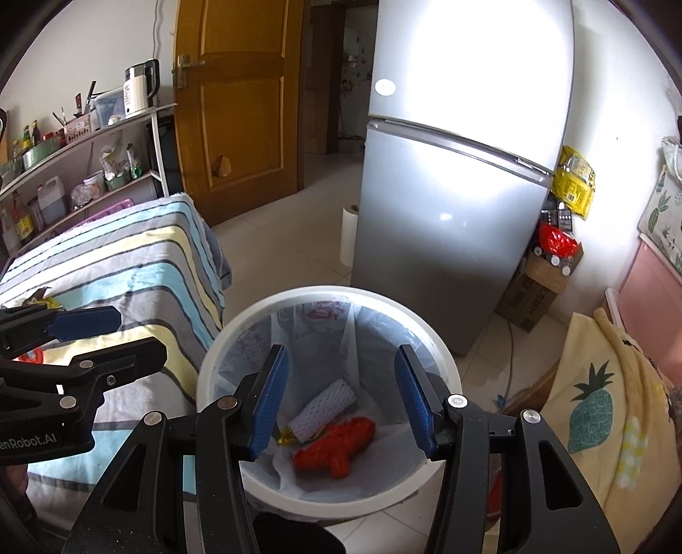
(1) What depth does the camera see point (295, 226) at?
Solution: Estimated at 137.0cm.
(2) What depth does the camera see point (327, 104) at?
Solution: Estimated at 231.8cm.
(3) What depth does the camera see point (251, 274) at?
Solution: Estimated at 104.6cm.
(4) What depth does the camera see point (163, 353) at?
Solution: Estimated at 10.9cm.
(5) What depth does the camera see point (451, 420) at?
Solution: Estimated at 6.9cm.
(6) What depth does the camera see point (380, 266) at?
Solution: Estimated at 80.6cm.
